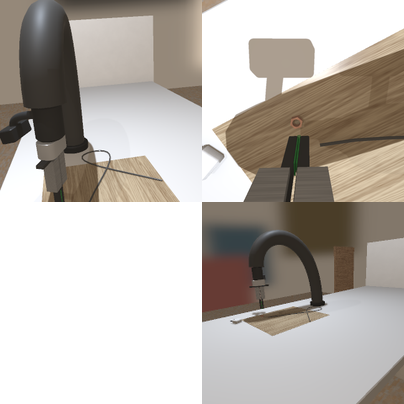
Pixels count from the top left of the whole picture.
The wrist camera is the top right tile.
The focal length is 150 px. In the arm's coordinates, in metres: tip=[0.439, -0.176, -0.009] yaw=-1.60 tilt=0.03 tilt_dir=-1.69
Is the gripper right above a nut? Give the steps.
Nut: at (295, 125)
Where the gripper would land: (300, 125)
Error right in the image ≈ -0.006 m
Error up in the image ≈ -0.001 m
Image right, in the arm's axes = (cos(yaw), sin(yaw)) = (cos(-1.60), sin(-1.60)) = (-0.029, -1.000)
Image up, in the arm's axes = (-sin(yaw), cos(yaw)) = (1.000, -0.029)
Move = error right · image right + error up · image up = -0.006 · (-0.029, -1.000) + (-0.001) · (1.000, -0.029) = (-0.001, 0.006) m
New position = tip + move = (0.439, -0.176) + (-0.001, 0.006) = (0.438, -0.170) m
Distance to move = √((-0.001)² + 0.006²) = 0.006 m
Lined up (within 0.02 m)? 0.006 < 0.02, so yes
